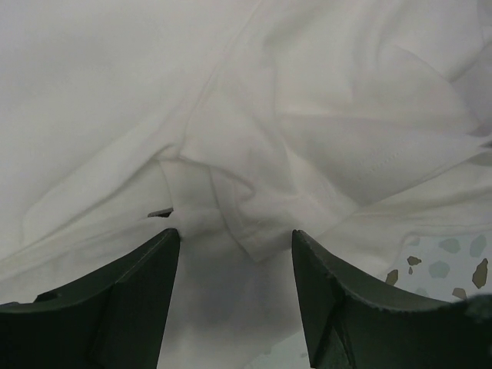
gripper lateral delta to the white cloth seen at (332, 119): 54 millimetres to the right
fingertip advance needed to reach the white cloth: 58 millimetres
